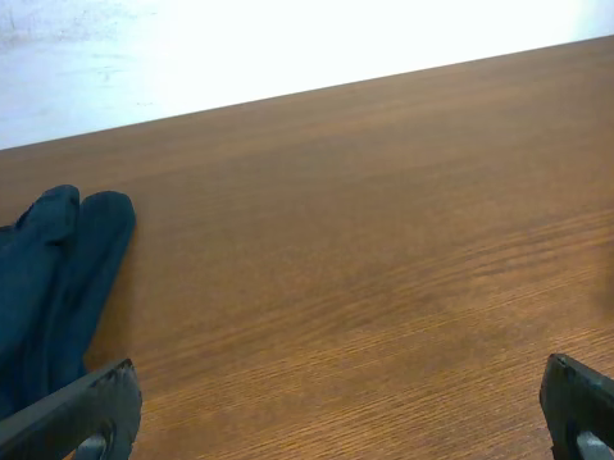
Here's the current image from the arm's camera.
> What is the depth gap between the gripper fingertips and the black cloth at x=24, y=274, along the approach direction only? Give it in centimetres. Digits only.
15.0
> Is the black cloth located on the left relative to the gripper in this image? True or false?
True.
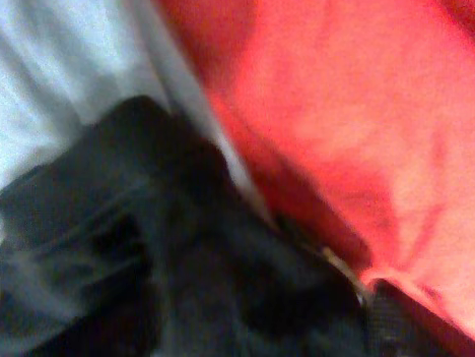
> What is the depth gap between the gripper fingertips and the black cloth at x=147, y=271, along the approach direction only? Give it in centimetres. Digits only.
0.6
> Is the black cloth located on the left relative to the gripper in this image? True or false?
True.
